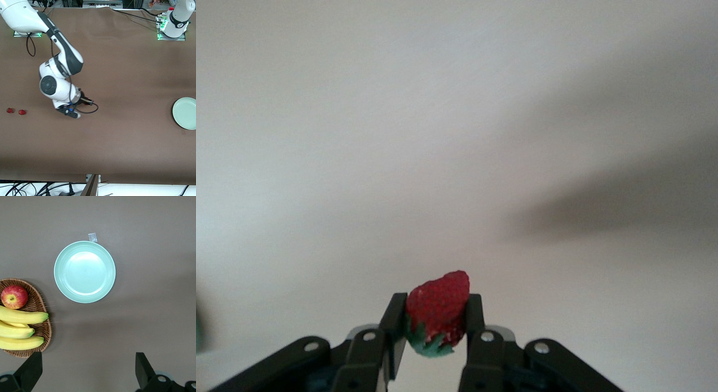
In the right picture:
Along the viewing direction, how far away is the small red strawberry @ 437,308?
Answer:
~5.2 in
Edge to edge, how wide is the small red strawberry @ 437,308?
Answer:
~1.0 in
